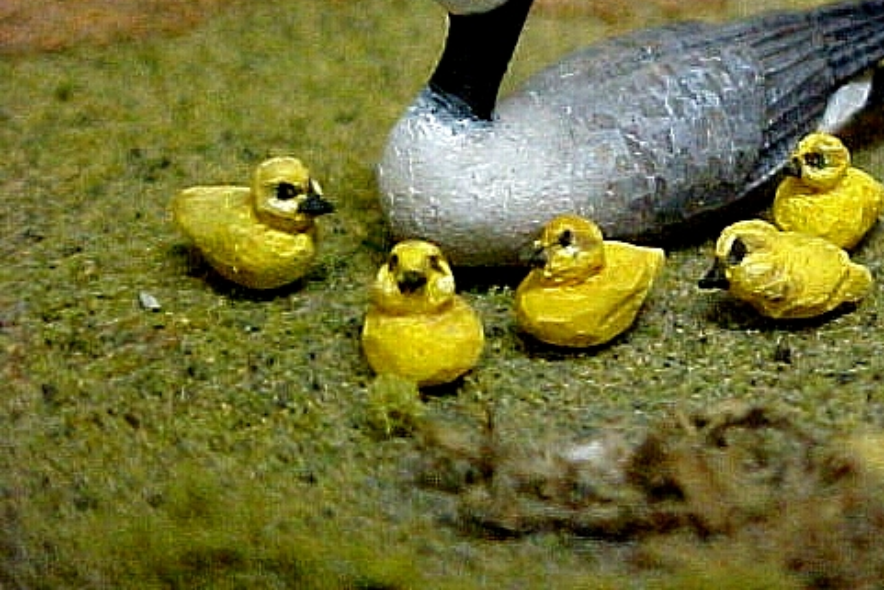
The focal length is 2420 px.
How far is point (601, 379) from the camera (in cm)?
15.6
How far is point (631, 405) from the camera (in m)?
0.153
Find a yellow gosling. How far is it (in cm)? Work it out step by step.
Location: (256, 225)
Opposite edges: (184, 232), (333, 208)
Size in the image = √((333 − 184)² + (232 − 208)²) = 151 px
Physical size ≈ 1.0 cm
Depth = focal length × physical size / size in the image = 2420 × 1.0 / 151 = 16.0 cm
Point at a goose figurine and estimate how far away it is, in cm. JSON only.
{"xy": [618, 98], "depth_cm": 16.7}
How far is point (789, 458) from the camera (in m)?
0.144
